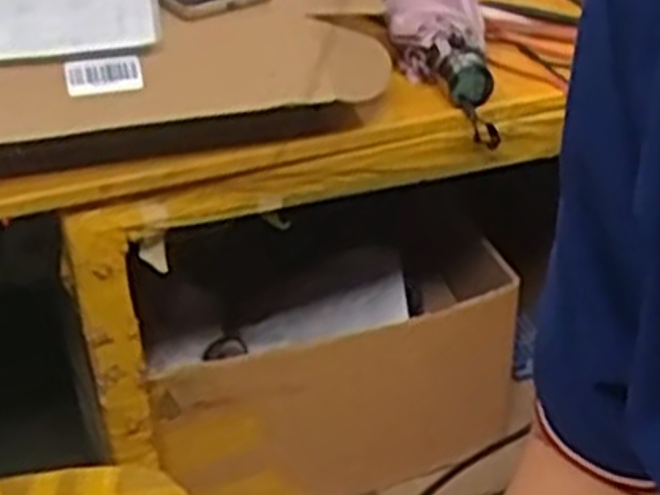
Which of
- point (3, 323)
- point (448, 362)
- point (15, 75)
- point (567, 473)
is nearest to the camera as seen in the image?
point (567, 473)

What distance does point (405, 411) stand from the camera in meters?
1.052

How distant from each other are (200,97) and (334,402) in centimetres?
35.3

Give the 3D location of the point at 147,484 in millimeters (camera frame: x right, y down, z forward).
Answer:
(-141, 184, 826)

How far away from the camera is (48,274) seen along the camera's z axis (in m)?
1.283

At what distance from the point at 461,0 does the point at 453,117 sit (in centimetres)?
13.5

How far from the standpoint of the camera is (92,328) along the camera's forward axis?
2.733ft

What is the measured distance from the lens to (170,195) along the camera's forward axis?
79.2 centimetres

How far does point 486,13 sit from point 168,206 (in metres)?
0.354

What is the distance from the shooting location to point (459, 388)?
3.489ft

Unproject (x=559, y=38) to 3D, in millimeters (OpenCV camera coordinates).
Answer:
(206, -187, 942)

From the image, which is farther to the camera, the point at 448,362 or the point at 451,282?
the point at 451,282

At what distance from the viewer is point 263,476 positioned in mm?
1016

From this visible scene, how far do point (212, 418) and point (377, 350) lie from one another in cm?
16.6

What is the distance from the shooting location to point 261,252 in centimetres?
116.9

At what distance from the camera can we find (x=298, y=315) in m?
1.186

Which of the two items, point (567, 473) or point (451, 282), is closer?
point (567, 473)

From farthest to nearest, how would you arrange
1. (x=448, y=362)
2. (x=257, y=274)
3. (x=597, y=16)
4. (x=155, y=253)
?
(x=257, y=274) > (x=448, y=362) > (x=155, y=253) > (x=597, y=16)

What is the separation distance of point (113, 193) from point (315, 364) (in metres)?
0.292

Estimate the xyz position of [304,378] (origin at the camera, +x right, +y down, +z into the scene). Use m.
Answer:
(-0.023, 0.123, 0.986)

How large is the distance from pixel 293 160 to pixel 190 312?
409 millimetres

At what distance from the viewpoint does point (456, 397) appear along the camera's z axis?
1.066 m

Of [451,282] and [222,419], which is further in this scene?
[451,282]
